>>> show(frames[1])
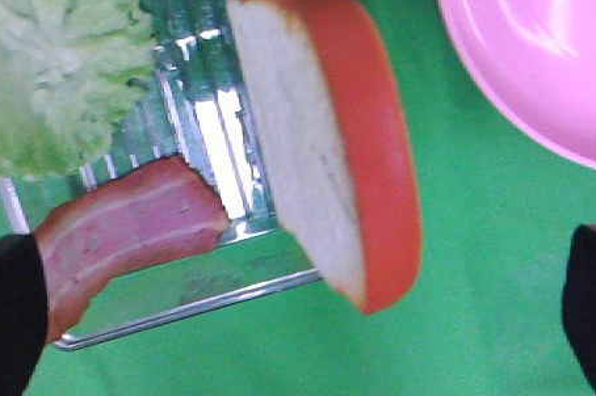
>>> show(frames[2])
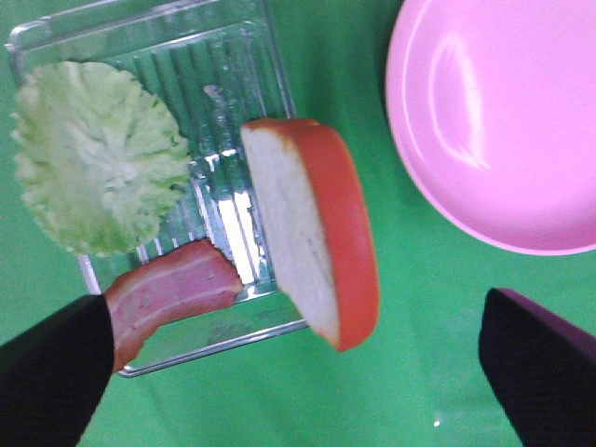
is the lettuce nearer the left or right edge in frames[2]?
left
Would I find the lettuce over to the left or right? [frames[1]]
left
